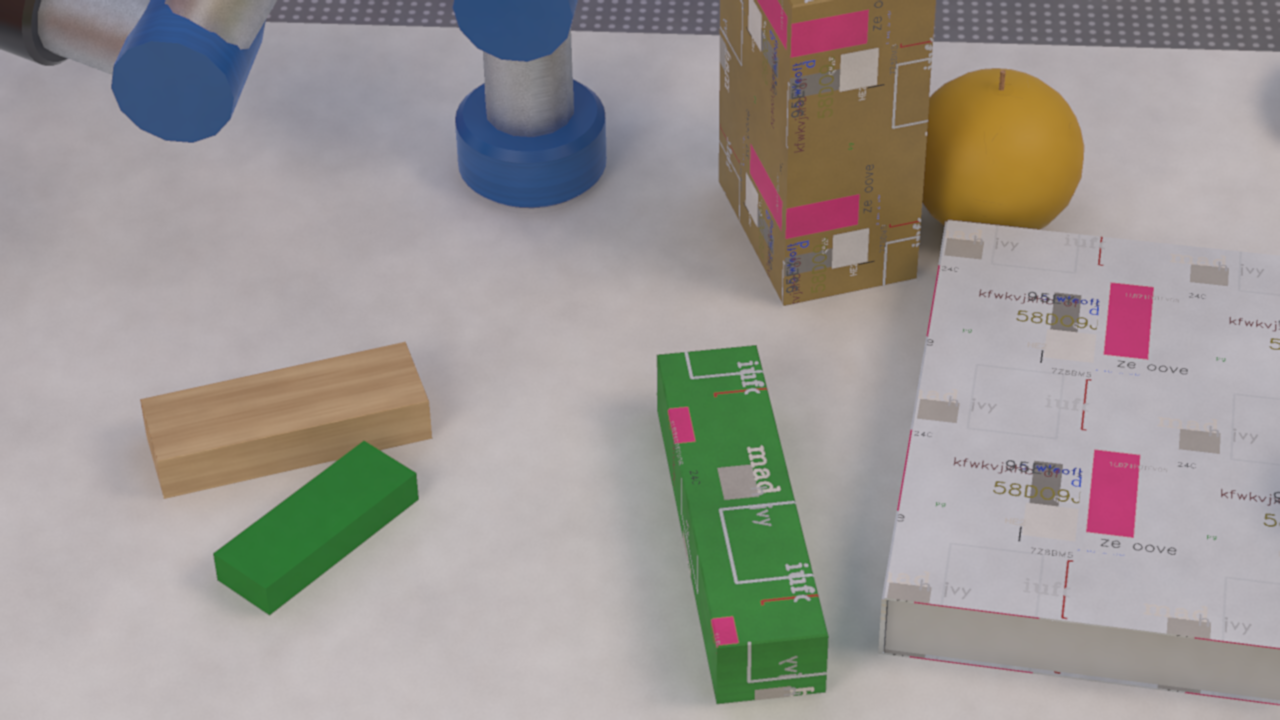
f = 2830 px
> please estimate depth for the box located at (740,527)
approximately 1.17 meters
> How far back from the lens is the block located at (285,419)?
approximately 1.24 meters
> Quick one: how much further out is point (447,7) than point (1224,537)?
approximately 1.99 meters
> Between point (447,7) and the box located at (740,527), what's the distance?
approximately 2.06 meters
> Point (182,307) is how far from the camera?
approximately 1.33 meters
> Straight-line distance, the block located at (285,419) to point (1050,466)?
approximately 0.33 meters
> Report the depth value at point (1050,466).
approximately 1.20 meters
